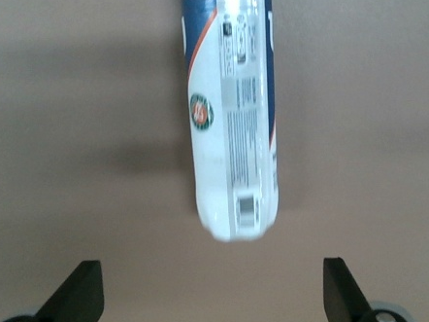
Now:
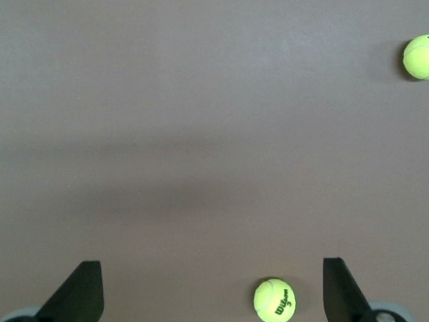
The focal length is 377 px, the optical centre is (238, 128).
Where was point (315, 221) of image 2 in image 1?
[396, 298]
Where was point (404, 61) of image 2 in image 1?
out of view
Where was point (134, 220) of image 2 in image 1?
[129, 303]
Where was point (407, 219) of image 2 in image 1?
out of view
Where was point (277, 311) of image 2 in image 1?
out of view
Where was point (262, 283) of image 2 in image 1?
out of view
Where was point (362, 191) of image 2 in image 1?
out of view
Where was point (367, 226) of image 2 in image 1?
out of view
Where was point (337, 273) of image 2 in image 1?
on the gripper
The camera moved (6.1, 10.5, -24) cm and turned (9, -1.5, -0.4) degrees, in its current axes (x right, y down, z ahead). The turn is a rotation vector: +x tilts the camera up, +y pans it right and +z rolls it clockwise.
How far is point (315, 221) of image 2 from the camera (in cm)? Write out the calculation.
Match in image 1: (396, 298)
Lens distortion: small
Without the rotation = (396, 298) rotated by (-9, 1.5, 0.4) degrees = (421, 379)
Shift in y = 379 - 221 = 158 px
Pixels from centre = 379 - 128 = 251 px
Depth = (focal length * move down - pixels from centre * move ahead) / shift = (377 * 10.5 - 251 * (-24)) / 158 = (3958.5 - (-6024)) / 158 = 9982.5 / 158 = 63.2 cm
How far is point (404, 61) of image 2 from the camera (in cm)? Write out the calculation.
Match in image 1: out of view, so can't triangulate
Depth: about 57.6 cm
